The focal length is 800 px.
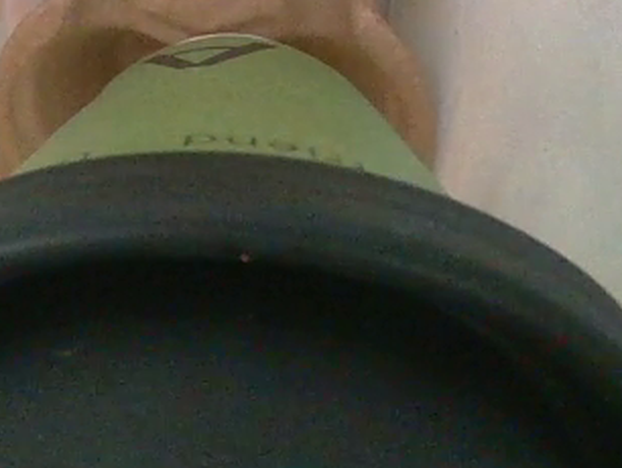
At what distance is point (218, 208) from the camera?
0.173 ft

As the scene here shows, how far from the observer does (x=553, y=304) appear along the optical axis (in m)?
0.06

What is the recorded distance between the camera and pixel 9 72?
0.503ft

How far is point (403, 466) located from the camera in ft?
0.17

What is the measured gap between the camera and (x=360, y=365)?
5.4cm

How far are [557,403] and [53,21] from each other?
4.85 inches

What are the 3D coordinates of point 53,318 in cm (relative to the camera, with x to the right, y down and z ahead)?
(-1.8, 0.6, 5.5)

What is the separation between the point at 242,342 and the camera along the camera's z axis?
53 millimetres

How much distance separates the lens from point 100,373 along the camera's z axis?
0.05 m

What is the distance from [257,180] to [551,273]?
0.02 m

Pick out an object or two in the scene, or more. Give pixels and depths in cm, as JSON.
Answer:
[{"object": "takeout coffee", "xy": [224, 324], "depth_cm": 5.4}]

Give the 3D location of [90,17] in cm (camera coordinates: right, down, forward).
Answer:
(-4.4, -4.3, 15.2)

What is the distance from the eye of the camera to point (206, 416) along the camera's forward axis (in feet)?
0.16
